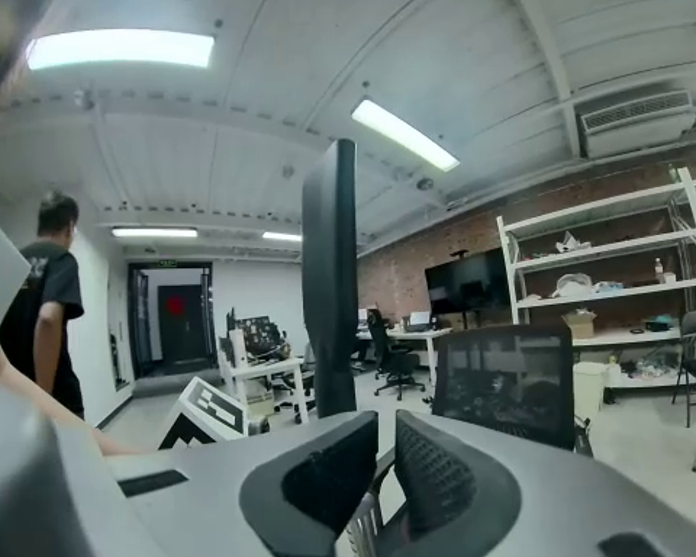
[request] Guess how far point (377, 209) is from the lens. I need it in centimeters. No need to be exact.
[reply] 403 cm
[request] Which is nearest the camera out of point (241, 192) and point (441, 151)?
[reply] Point (441, 151)
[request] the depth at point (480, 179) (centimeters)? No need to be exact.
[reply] 296 cm
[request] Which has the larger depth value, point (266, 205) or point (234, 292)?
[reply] Point (234, 292)
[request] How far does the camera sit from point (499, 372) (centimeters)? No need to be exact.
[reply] 61 cm
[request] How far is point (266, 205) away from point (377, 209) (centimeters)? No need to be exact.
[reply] 194 cm
